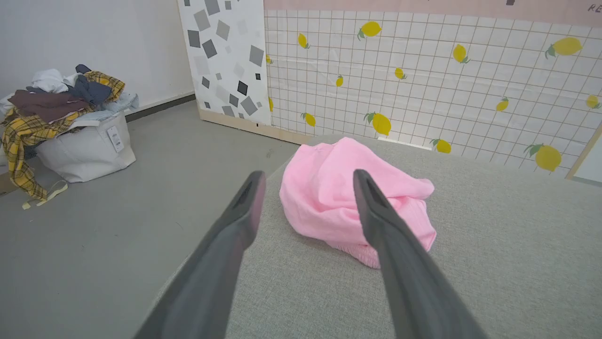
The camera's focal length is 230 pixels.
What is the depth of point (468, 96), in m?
0.805
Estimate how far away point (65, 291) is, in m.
0.610
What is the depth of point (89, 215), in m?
0.847
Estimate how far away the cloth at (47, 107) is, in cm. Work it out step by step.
True size ≈ 10.7 cm
Opposite edges: (47, 122), (49, 92)
Size in the image = √((49 − 47)² + (122 − 92)²) = 30 px
Depth = focal length × true size ÷ size in the image = 230 × 10.7 ÷ 30 = 82.0 cm
